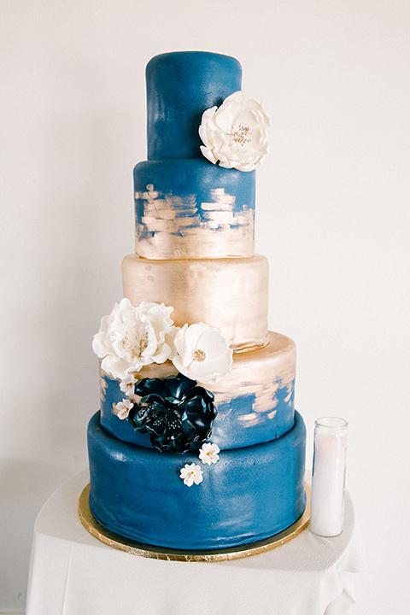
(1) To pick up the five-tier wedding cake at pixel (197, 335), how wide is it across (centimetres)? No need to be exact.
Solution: Approximately 31 centimetres.
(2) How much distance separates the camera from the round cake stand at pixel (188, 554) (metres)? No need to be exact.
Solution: 1.27 metres or so.
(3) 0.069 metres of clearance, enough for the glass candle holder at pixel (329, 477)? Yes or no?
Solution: Yes.
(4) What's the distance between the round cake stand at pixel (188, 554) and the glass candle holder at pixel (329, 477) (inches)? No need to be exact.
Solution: Roughly 10 inches.
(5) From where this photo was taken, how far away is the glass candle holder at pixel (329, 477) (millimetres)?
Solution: It's roughly 1336 millimetres from the lens.
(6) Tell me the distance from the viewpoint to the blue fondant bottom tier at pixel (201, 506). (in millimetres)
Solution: Close to 1278 millimetres.
